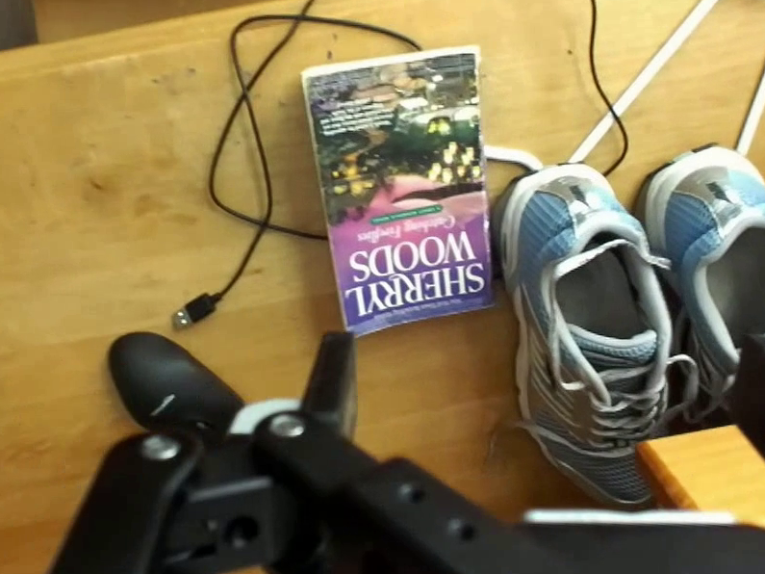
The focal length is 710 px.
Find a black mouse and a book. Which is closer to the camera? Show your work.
Black mouse: pixel (175, 397), depth ≈ 49.7 cm
Book: pixel (393, 105), depth ≈ 42.1 cm
Depths: 42.1 < 49.7
Closer: book
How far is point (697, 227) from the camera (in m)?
0.43
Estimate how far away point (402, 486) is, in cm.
9.3
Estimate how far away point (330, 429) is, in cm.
12.0
